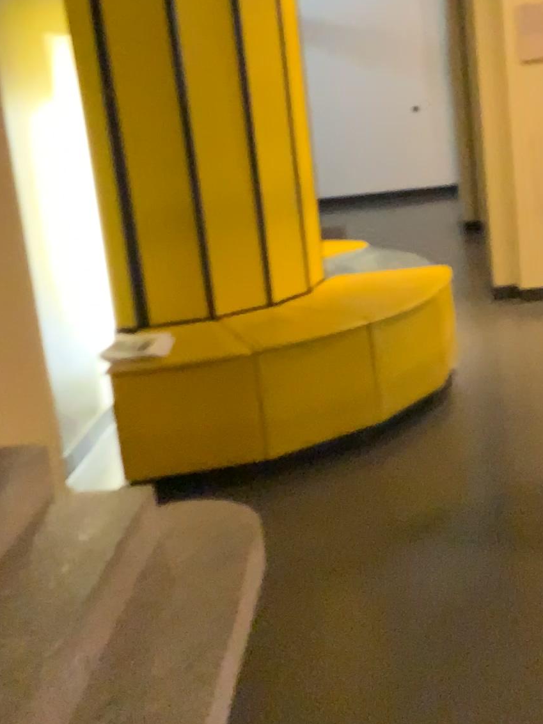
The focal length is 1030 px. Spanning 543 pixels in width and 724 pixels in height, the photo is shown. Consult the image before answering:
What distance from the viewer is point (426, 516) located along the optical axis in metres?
3.41

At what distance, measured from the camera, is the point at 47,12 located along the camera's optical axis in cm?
426

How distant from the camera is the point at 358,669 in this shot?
262cm

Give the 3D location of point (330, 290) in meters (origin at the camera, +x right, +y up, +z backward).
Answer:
(0.25, 0.30, -4.37)

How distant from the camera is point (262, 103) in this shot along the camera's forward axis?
4.32m

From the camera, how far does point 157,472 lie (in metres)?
3.79

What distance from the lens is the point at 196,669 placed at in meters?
2.44

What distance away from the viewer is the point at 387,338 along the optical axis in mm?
4108

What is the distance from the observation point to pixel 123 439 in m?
3.74

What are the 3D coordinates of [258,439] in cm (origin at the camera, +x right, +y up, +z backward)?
(-5, -28, -385)

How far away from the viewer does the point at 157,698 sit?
92.3 inches

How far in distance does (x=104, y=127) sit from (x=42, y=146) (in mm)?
318

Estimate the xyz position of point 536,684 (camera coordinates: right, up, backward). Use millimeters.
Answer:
(617, -747, -2453)

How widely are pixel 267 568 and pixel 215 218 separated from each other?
1629mm

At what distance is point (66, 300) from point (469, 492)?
1.79 metres
